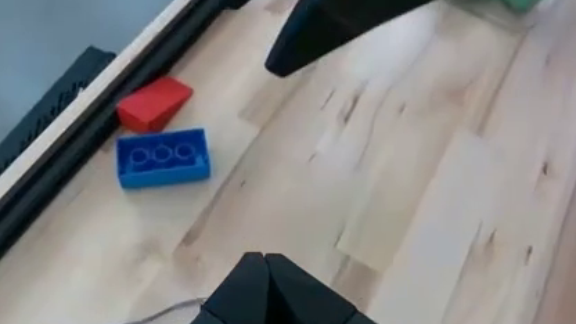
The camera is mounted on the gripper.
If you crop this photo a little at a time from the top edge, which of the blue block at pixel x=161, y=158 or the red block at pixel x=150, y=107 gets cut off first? the red block
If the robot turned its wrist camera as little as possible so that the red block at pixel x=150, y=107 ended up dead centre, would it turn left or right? left
